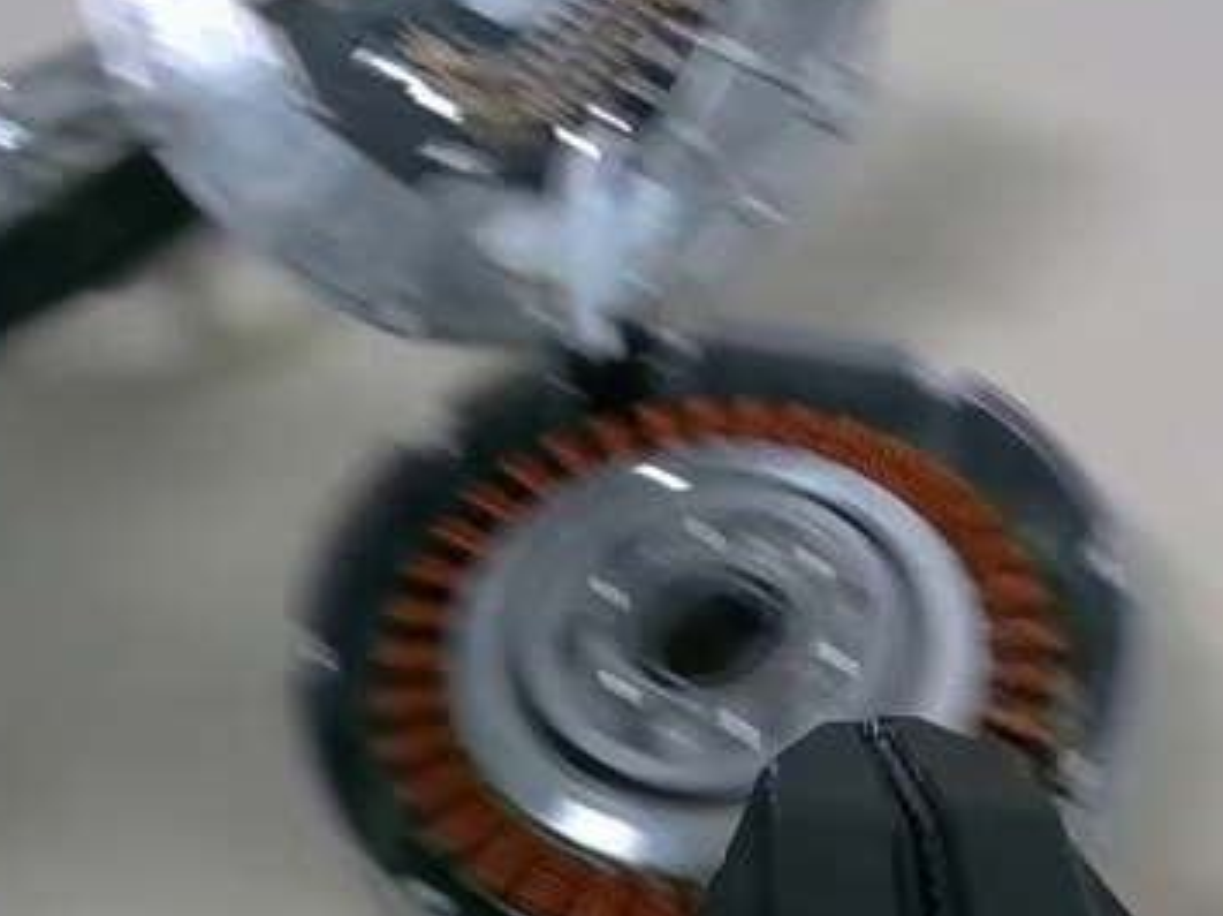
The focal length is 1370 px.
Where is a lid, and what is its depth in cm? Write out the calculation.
Position in the image: (499, 53)
Edges: (108, 69), (865, 69)
Size in the image = 865 - 108 = 757 px
Actual size ≈ 9.0 cm
Depth = focal length × actual size / size in the image = 1370 × 9.0 / 757 = 16.3 cm
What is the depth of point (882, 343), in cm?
21.2
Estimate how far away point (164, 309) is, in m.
0.229
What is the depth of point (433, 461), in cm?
16.8
